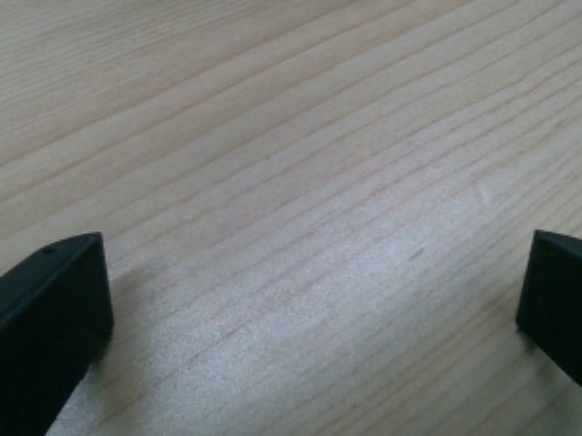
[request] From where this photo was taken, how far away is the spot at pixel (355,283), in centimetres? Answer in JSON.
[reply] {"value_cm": 12.1}
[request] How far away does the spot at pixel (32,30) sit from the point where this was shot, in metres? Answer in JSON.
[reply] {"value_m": 0.164}
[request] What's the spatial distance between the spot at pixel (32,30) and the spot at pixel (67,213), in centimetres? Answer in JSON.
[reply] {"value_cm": 9.0}
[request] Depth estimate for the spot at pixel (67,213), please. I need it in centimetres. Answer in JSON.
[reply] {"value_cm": 12.7}
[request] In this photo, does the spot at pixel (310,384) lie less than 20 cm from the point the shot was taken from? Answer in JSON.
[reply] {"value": true}
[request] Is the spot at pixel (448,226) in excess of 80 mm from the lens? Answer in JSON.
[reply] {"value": true}
